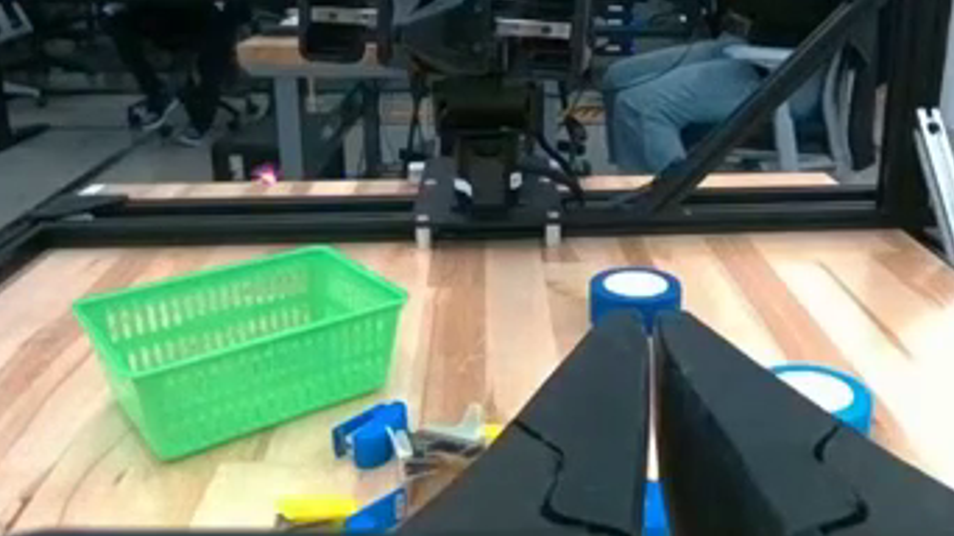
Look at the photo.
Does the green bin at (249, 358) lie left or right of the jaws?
Left

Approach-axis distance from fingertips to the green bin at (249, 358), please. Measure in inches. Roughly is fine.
12in

